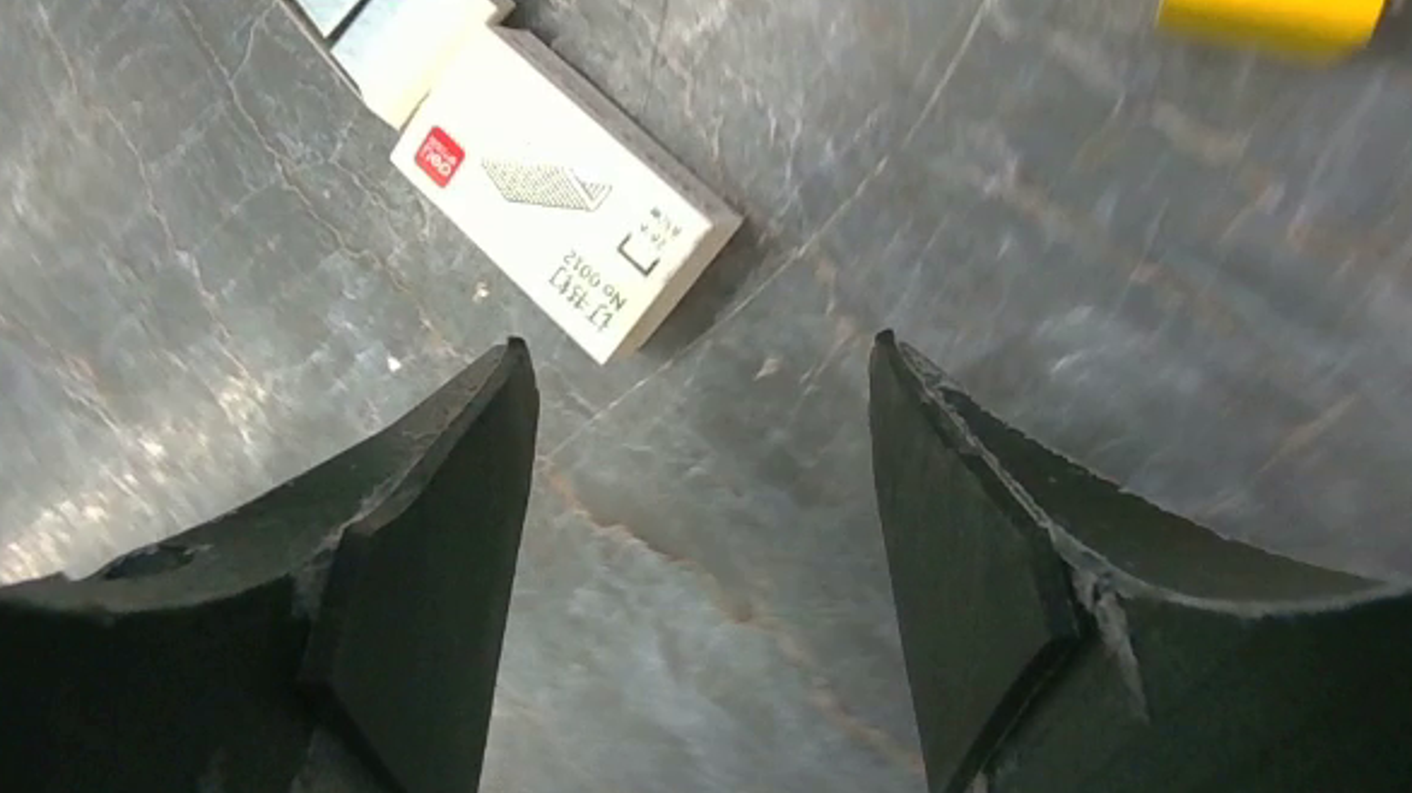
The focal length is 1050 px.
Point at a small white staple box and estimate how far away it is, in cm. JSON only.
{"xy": [569, 196], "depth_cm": 17.2}
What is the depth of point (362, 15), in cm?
18.8
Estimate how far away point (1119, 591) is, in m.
0.063
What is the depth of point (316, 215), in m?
0.209
